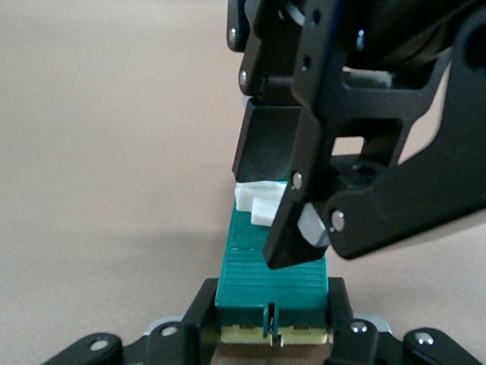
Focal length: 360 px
Q1. how far to the block near (268, 282) from the fingertips
A1. 31 millimeters

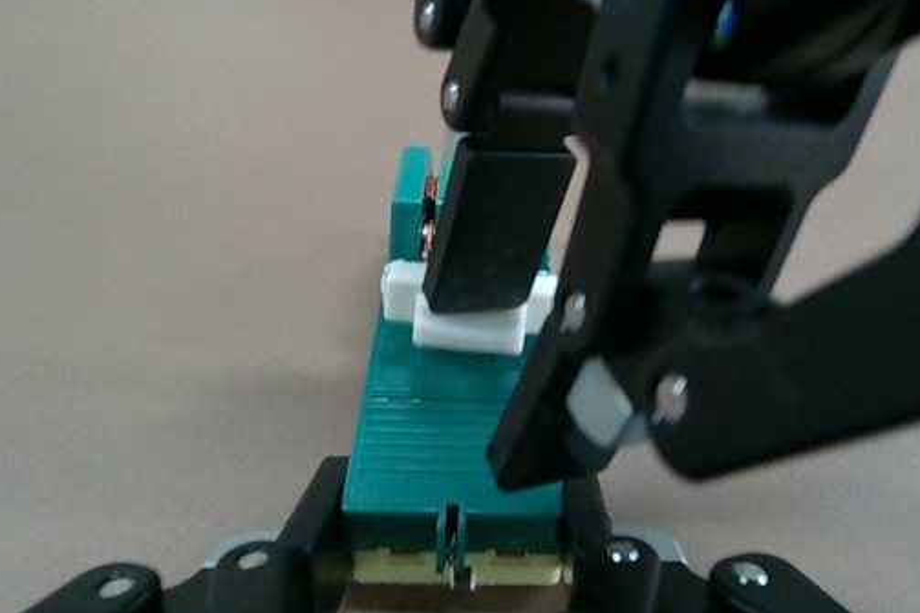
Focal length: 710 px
Q2. how far to the green block near (432, 419) from the fingertips
A2. 29 millimeters

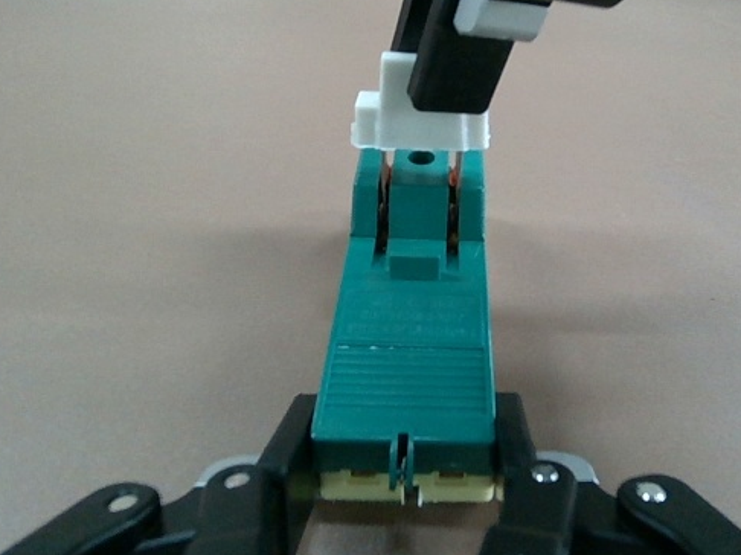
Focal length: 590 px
Q3. how far to the load switch near (412, 334) from the fingertips
A3. 30 millimeters

